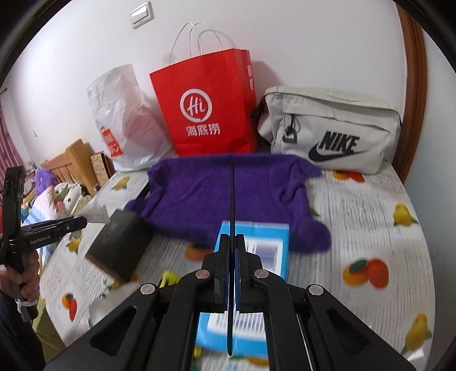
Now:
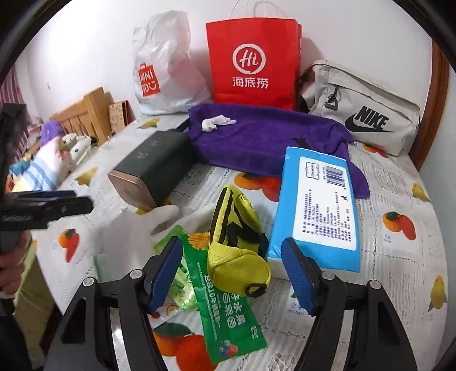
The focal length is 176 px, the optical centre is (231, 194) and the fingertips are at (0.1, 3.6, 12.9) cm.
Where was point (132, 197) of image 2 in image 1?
[107, 273]
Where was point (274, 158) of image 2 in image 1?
[214, 231]
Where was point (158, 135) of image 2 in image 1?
[116, 216]
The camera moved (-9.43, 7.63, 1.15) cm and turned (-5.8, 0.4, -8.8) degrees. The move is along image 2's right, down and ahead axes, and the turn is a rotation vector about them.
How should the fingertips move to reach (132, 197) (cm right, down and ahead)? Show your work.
In image 1: (107, 273)
Lens distortion: too large to triangulate
Estimated depth ~ 22.3 cm
Right of the camera ~ -14.3 cm
Down from the camera ~ 0.5 cm
Offset = (right, down, depth) - fingertips = (-14.3, 0.5, 22.3) - (0.1, 3.6, 12.9) = (-14.4, -3.1, 9.4) cm
Would the fingertips close on that exact spot? no
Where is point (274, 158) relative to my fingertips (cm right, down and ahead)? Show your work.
In image 1: (214, 231)
Lens distortion: small
With the camera's turn undone = (214, 231) rotated by (5.8, -0.4, 8.8) degrees = (209, 210)
Disparity in x = 209 - 274 = -65 px
Pixels from centre = 209 - 231 = -22 px
Depth = (focal length * move right - pixels from centre * move ahead) / disparity = (176 * (-9.43) - (-22) * 1.15) / (-65) = (-1659.68 - (-25.3)) / (-65) = -1634.38 / (-65) = 25.1 cm
Right of the camera ~ 6.3 cm
Down from the camera ~ -5.3 cm
Offset = (right, down, depth) - fingertips = (6.3, -5.3, 25.1) - (0.1, 3.6, 12.9) = (6.2, -8.9, 12.2) cm
Would the fingertips close on that exact spot? no
